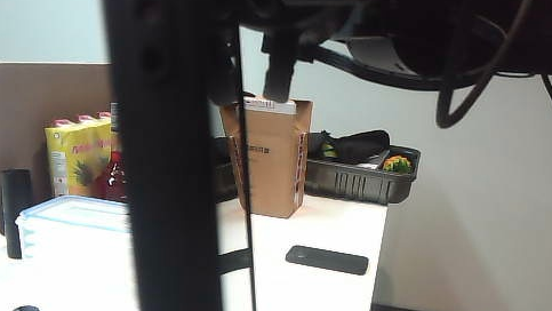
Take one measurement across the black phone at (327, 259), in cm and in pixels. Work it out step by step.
Actual size: about 16.6 cm
Endpoints: (287, 252), (367, 266)
Apparent size = sqrt((367 - 287)^2 + (266 - 252)^2) = 81 px
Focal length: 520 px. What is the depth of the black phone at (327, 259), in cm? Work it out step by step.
Distance from the camera = focal length * actual size / apparent size = 520 * 16.6 / 81 = 106.6 cm
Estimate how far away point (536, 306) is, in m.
2.27
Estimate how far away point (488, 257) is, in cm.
225.5
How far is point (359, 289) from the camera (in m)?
0.95
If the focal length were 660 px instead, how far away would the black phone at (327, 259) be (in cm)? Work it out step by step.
Distance from the camera = focal length * actual size / apparent size = 660 * 16.6 / 81 = 135.3 cm
